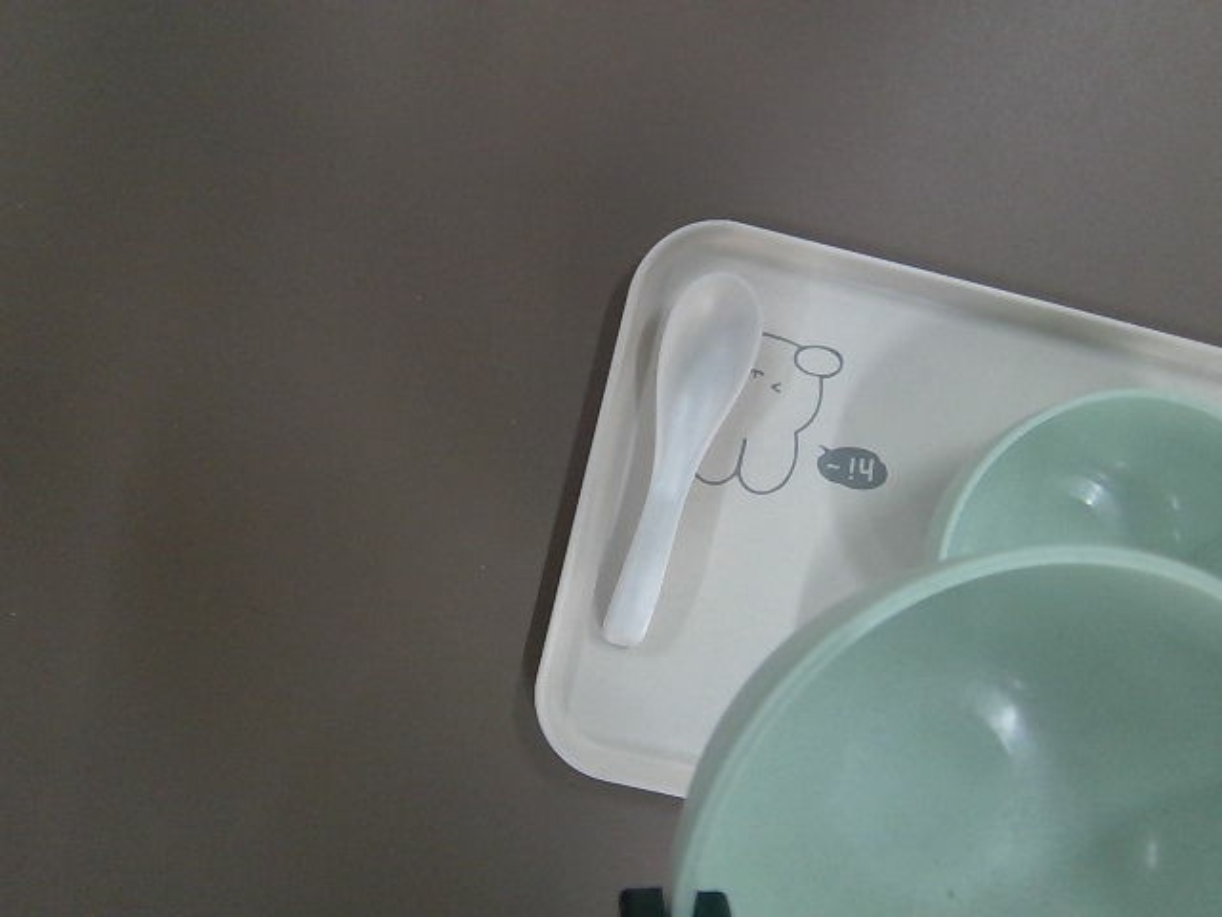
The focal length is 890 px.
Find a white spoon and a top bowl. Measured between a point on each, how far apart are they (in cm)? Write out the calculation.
White spoon: at (715, 325), depth ~ 33.3 cm
Top bowl: at (1117, 469), depth ~ 33.4 cm
Difference in the image plane ~ 16.1 cm
Depth difference = 33.4 - 33.3 = 0.1 cm
Total distance = sqrt(difference in the image plane**2 + depth difference**2) = sqrt(16.1**2 + 0.1**2) = 16.1 cm
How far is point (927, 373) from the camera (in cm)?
35.3
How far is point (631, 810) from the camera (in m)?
0.358
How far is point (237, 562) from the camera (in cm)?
34.6
